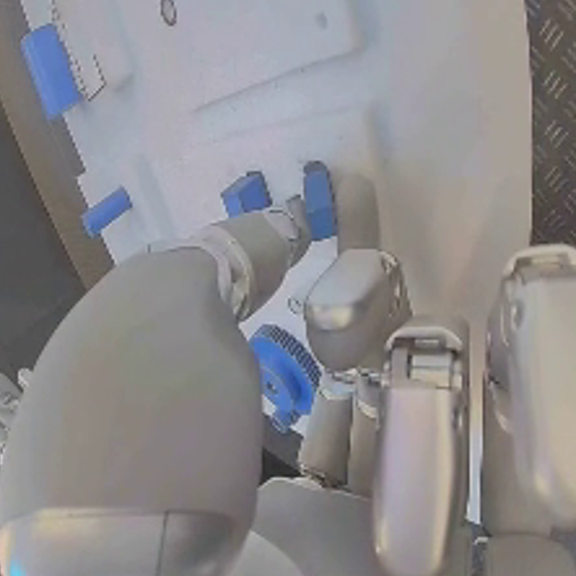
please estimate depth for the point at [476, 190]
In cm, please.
About 11 cm.
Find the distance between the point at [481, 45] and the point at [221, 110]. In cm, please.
About 12 cm.
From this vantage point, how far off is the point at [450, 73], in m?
About 0.09 m.
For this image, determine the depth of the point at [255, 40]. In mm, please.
About 122 mm.
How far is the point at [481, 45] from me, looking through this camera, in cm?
About 8 cm.
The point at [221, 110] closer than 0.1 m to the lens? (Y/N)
N.
